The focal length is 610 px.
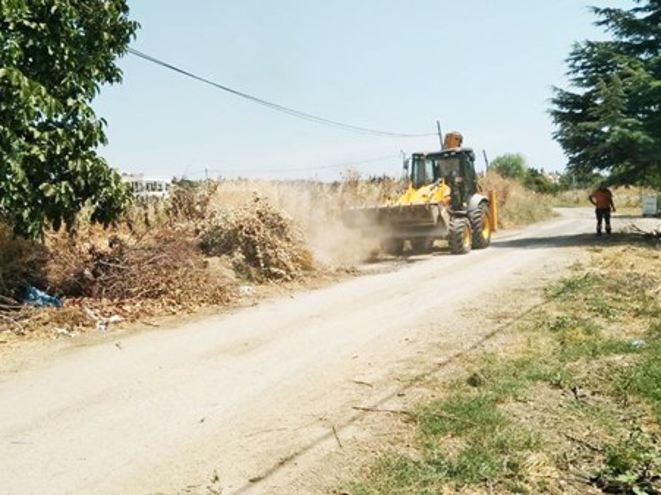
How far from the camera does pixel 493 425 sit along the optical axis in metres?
4.90

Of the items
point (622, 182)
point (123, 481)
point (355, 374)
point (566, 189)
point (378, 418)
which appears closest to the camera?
point (123, 481)

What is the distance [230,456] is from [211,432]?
1.72 ft

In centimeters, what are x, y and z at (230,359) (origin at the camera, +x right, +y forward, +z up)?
(-120, 727, -135)

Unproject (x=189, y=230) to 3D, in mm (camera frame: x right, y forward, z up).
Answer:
(-3307, 14098, 395)

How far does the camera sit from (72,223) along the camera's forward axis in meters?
10.3

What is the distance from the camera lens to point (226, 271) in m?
12.8

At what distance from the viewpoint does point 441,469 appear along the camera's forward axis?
4202 millimetres

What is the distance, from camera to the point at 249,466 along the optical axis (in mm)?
4327

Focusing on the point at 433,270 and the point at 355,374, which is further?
the point at 433,270

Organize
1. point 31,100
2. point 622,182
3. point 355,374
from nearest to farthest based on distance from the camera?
point 355,374
point 31,100
point 622,182

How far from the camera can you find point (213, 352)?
7635mm

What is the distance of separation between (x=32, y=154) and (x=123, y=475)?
6364mm

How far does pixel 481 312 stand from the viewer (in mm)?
9353

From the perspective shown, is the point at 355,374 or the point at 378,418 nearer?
the point at 378,418

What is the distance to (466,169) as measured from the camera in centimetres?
1815

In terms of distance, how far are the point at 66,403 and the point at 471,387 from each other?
12.8 feet

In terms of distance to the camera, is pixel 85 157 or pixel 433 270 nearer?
pixel 85 157

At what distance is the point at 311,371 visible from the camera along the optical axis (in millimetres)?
6672

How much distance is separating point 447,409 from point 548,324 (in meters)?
3.62

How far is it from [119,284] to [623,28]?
60.0 feet

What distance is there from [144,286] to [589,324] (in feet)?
23.6

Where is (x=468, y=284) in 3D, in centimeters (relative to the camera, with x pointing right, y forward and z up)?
(266, 1202, -73)
